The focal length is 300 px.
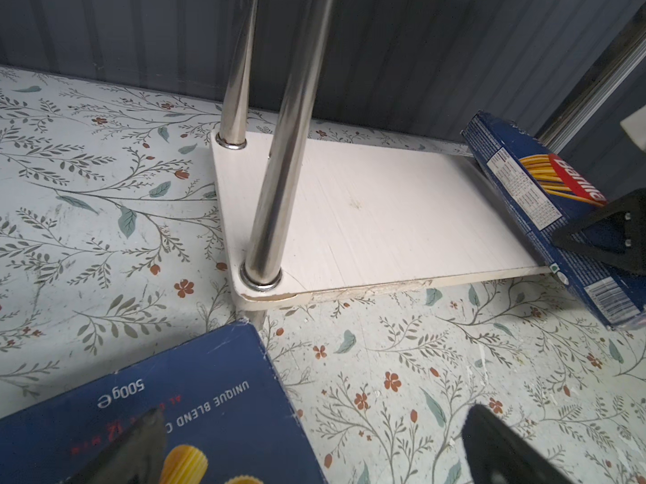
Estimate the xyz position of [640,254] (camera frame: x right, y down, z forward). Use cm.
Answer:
(26.4, 1.0, 25.8)

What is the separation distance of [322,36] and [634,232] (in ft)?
1.027

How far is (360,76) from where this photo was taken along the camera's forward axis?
22.21 inches

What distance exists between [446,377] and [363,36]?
1.648 feet

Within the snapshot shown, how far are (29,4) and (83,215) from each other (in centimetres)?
31.8

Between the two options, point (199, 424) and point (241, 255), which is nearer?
point (199, 424)

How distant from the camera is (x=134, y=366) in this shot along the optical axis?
0.473ft

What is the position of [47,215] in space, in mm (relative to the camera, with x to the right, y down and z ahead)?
(-247, -22, 264)

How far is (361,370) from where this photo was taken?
262 mm

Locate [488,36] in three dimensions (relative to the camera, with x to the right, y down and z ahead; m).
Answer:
(0.307, -0.356, 0.578)

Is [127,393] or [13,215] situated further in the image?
[13,215]

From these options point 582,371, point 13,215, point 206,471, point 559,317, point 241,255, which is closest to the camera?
point 206,471

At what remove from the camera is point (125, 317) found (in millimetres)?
229

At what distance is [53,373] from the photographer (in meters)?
0.193

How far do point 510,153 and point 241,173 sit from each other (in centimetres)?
30.9

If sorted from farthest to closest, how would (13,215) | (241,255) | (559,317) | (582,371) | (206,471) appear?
(559,317)
(582,371)
(13,215)
(241,255)
(206,471)

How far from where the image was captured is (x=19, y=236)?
0.801 ft

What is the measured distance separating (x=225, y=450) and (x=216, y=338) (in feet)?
0.168

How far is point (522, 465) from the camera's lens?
0.070 m

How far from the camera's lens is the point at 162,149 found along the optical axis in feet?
1.212

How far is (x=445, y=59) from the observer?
1.923 feet

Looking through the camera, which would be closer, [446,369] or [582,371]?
[446,369]

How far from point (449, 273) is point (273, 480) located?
0.703 ft
